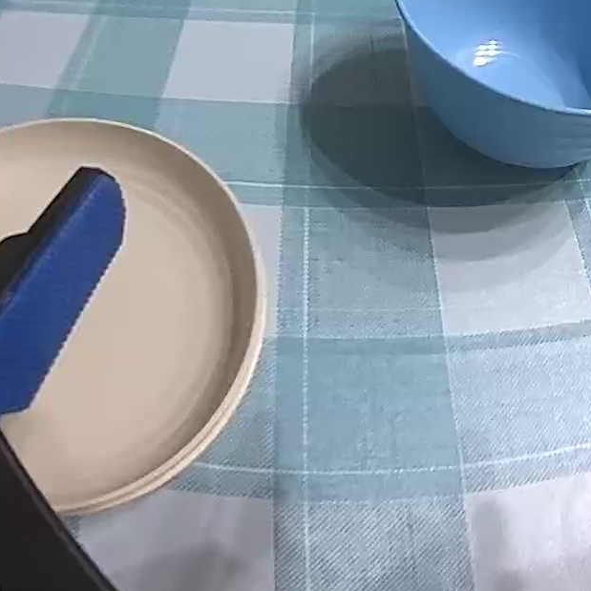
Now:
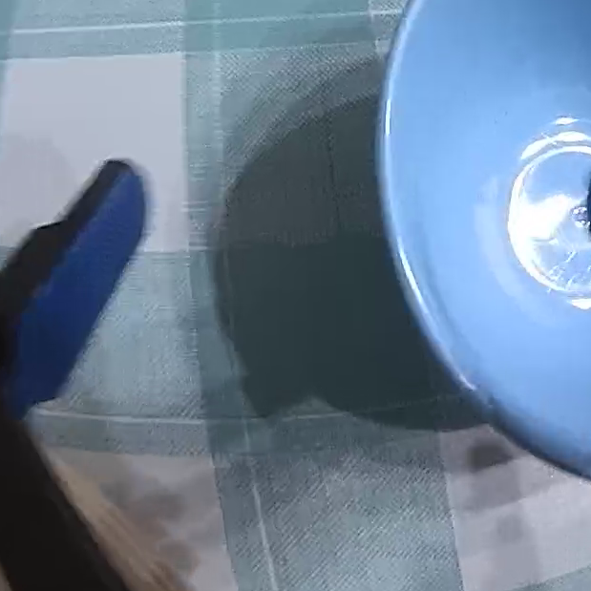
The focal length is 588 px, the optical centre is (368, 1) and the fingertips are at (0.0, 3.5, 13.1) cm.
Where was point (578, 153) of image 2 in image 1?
[505, 60]
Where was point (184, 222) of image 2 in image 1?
[287, 94]
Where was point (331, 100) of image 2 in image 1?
[377, 47]
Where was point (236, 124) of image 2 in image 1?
[322, 54]
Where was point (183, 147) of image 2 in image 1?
[290, 62]
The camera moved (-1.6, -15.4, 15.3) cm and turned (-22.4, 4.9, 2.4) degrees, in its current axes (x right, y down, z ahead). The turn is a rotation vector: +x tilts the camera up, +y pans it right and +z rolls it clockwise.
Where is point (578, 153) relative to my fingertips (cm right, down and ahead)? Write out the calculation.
In image 1: (505, 60)
Lens distortion: large, but it has little effect on this depth
With the camera's turn undone = (505, 60) rotated by (22.4, -4.9, -2.4) degrees = (454, -179)
Parallax in y = -179 - 153 = -332 px
Pixels from centre = -179 - 1 = -180 px
Depth = (focal length · move down - pixels from centre · move ahead) / parallax = (588 · (-15.4) - (-180) · 15.3) / (-332) = (-9055.2 - (-2754)) / (-332) = -6301.2 / (-332) = 19.0 cm
Right of the camera ≈ 7.3 cm
Down from the camera ≈ 5.3 cm
Offset = (right, down, depth) - fingertips = (7.3, 5.3, 19.0) - (0.0, 3.5, 13.1) = (7.3, 1.8, 5.9) cm
Between the fingers? no
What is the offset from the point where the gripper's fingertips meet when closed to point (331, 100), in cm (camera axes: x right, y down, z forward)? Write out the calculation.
In image 1: (377, 47)
Lens distortion: small
With the camera's turn undone = (377, 47) rotated by (22.4, -4.9, -2.4) degrees = (322, -189)
Parallax in y = -189 - 100 = -289 px
Pixels from centre = -189 - 1 = -190 px
Depth = (focal length · move down - pixels from centre · move ahead) / parallax = (588 · (-15.4) - (-190) · 15.3) / (-289) = (-9055.2 - (-2907)) / (-289) = -6148.2 / (-289) = 21.3 cm
Right of the camera = (x - centre x) · depth / focal length = (331 - 368) · 21.3 / 588 = -1.3 cm
Down from the camera = (y - centre y) · depth / focal length = (100 - 1) · 21.3 / 588 = 3.6 cm
Offset = (right, down, depth) - fingertips = (-1.3, 3.6, 21.3) - (0.0, 3.5, 13.1) = (-1.3, 0.1, 8.2) cm
Between the fingers? no
